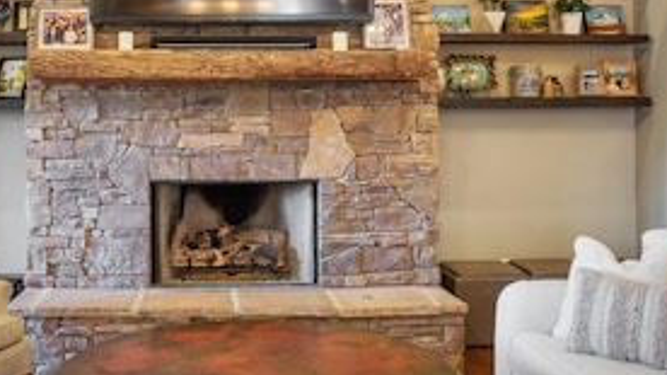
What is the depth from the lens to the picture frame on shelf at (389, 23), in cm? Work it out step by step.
Opposite edges: (386, 0), (386, 49)
Physical size parallel to the image plane ~ 28.4 cm
Size in pixels = 49 - 0 = 49 px
Focal length ~ 760 px
Depth = focal length * physical size / size in pixels = 760 * 28.4 / 49 = 440.5 cm
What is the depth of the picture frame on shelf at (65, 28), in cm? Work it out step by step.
Opposite edges: (36, 28), (93, 28)
Physical size parallel to the image plane ~ 31.2 cm
Size in pixels = 93 - 36 = 57 px
Depth = focal length * physical size / size in pixels = 760 * 31.2 / 57 = 416.0 cm
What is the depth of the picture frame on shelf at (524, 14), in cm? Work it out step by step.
Opposite edges: (505, 17), (550, 16)
Physical size parallel to the image plane ~ 28.5 cm
Size in pixels = sqrt((550 - 505)**2 + (17 - 16)**2) = 45 px
Depth = focal length * physical size / size in pixels = 760 * 28.5 / 45 = 481.3 cm
